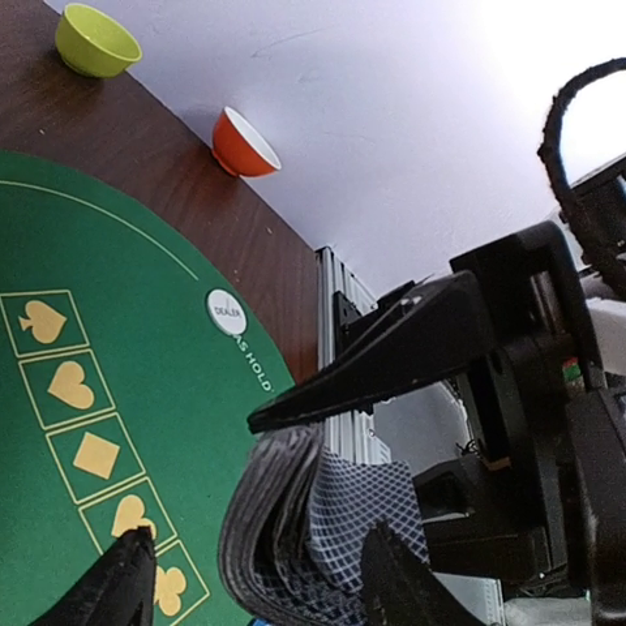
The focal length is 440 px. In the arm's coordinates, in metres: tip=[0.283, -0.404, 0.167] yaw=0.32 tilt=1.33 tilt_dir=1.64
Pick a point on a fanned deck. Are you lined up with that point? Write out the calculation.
Fanned deck: pixel (314, 528)
Spot straight below the gripper: (259, 548)
Offset right in the image: about 0.003 m
Offset up in the image: about 0.002 m
Image right, in the arm's axes = (cos(yaw), sin(yaw)) = (cos(0.32), sin(0.32)) = (0.949, 0.315)
Image up, in the arm's axes = (-sin(yaw), cos(yaw)) = (-0.315, 0.949)
Move = offset right * image right + offset up * image up = 0.003 * (0.949, 0.315) + 0.002 * (-0.315, 0.949) = (0.002, 0.003) m
Target = tip + move = (0.283, -0.404) + (0.002, 0.003) = (0.285, -0.401) m
Length of the move = sqrt(0.002^2 + 0.003^2) = 0.004 m
Lined up (within 0.02 m)? 0.004 < 0.02, so yes
